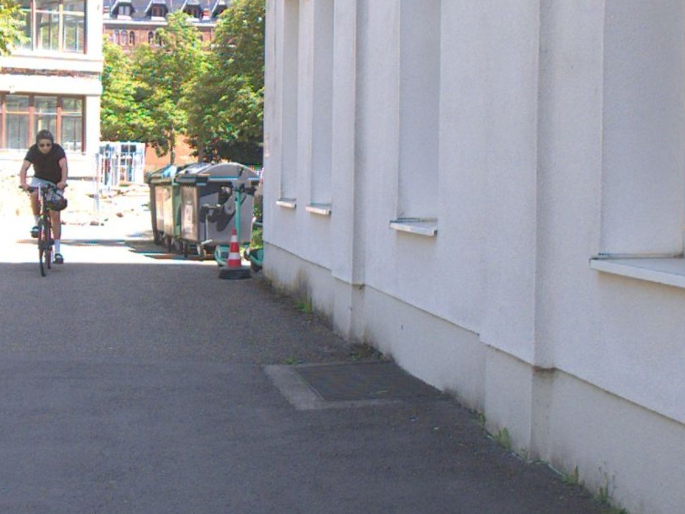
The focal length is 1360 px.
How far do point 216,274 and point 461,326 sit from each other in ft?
31.5

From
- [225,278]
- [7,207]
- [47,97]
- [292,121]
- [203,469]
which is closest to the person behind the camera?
[203,469]

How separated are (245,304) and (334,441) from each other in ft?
22.4

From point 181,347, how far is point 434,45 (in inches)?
123

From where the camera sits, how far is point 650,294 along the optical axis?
5840 millimetres

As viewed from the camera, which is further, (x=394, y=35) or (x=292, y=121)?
(x=292, y=121)

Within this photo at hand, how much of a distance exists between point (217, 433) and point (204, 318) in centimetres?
537

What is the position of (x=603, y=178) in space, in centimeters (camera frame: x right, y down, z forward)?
(119, -35, 639)

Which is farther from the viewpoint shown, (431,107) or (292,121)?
(292,121)

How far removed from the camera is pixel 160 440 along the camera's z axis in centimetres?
750

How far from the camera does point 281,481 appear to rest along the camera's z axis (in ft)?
21.5

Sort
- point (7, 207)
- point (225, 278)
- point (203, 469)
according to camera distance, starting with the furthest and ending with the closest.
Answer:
1. point (7, 207)
2. point (225, 278)
3. point (203, 469)

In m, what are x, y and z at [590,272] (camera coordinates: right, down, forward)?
(1.15, 0.06, 6.53)

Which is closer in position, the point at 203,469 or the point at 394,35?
the point at 203,469

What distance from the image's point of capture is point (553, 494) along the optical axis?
255 inches

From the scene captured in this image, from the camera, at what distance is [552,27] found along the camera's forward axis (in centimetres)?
679

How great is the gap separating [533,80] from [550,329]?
119cm

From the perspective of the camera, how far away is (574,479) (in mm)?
6571

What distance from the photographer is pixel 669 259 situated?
6216 mm

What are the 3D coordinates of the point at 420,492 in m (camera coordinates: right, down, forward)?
(0.36, 1.04, 6.46)

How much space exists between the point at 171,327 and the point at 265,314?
54.6 inches

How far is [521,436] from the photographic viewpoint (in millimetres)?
7242

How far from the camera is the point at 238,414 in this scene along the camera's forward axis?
8.27 meters
